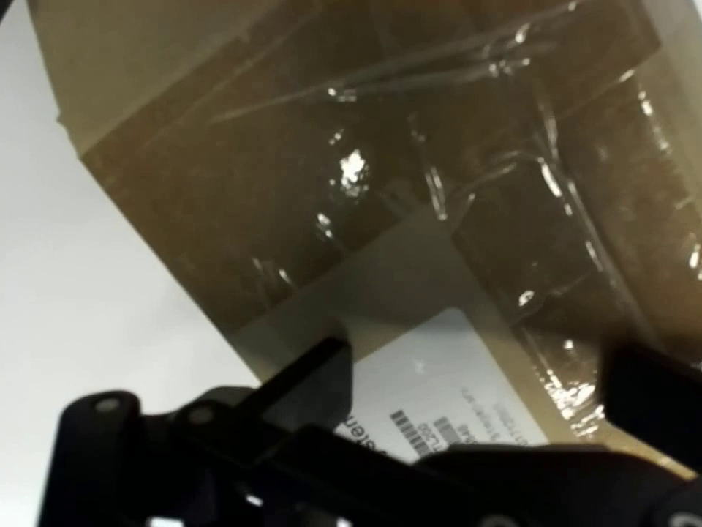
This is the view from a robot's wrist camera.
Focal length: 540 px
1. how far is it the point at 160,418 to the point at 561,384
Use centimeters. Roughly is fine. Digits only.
10
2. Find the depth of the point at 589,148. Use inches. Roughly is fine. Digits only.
5
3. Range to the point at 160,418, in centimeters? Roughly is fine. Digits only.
10
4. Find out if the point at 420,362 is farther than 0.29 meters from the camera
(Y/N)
N.
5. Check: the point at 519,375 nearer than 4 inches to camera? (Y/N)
N.
